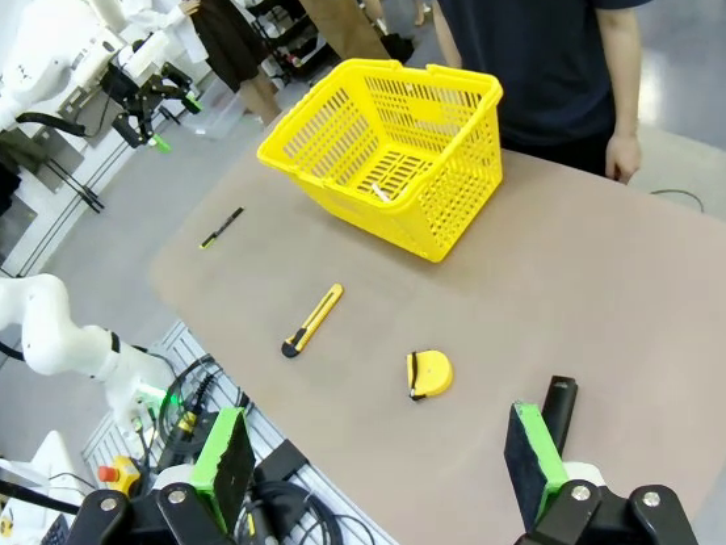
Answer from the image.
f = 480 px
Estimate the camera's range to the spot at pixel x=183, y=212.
The camera is 2.879 metres from the spot at pixel x=183, y=212.
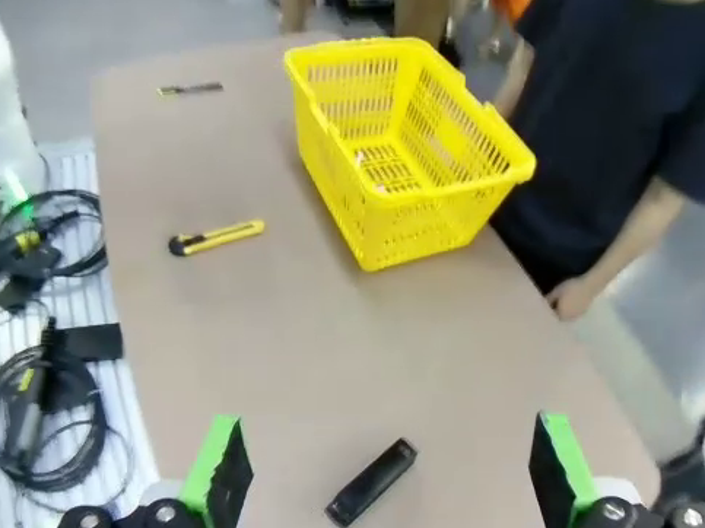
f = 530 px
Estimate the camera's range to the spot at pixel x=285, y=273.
The camera is 0.750 metres from the spot at pixel x=285, y=273.
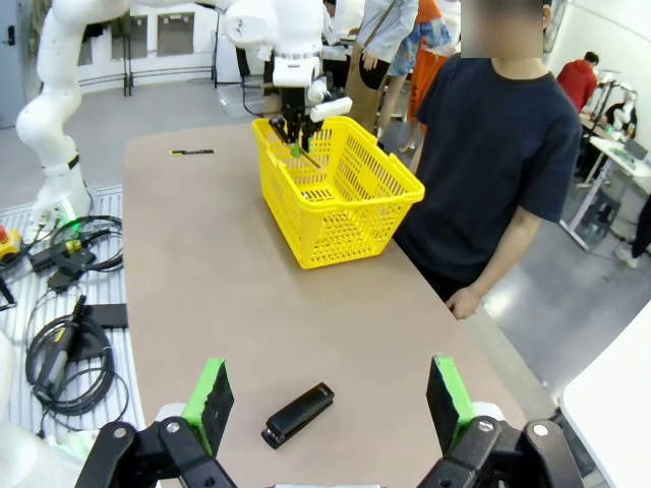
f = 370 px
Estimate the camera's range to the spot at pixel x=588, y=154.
The camera is 3.633 metres from the spot at pixel x=588, y=154.
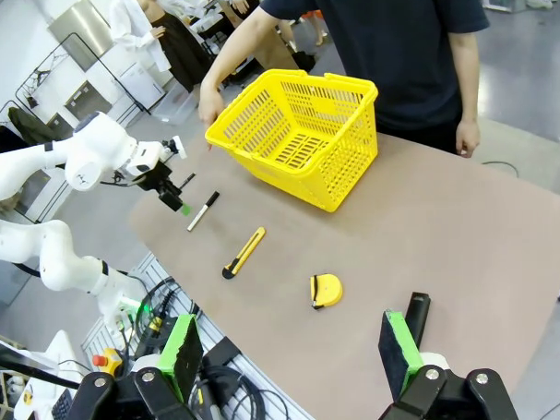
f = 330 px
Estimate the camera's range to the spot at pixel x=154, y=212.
The camera is 1.035 metres from the spot at pixel x=154, y=212.
